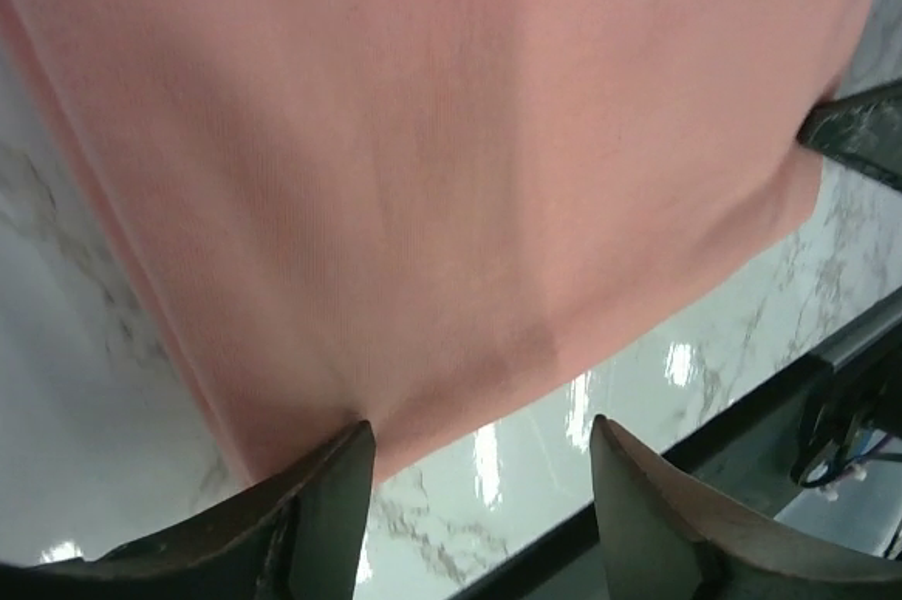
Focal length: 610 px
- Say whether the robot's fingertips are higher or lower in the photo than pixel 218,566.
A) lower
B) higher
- B)
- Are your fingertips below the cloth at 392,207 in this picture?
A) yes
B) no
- A)
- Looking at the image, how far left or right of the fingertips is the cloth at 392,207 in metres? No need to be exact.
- Left: 0.02 metres
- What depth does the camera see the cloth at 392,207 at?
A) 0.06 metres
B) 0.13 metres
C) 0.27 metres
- B)
